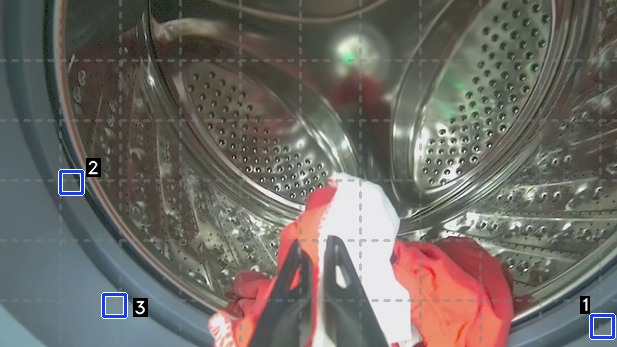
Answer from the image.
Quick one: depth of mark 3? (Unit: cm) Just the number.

18.8

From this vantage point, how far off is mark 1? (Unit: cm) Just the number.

14.8

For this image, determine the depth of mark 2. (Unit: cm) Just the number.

17.6

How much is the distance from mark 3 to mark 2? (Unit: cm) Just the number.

7.5

